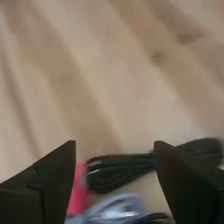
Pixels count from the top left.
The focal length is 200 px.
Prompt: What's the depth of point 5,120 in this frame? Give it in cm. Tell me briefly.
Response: Judging by eye, point 5,120 is 26.0 centimetres from the camera.

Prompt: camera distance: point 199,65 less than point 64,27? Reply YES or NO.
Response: YES

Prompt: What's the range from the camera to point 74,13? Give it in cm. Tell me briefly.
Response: From the lens, point 74,13 is about 31.4 centimetres away.

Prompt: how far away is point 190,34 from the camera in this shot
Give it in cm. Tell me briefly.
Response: Point 190,34 lies at roughly 27.5 centimetres from the camera.

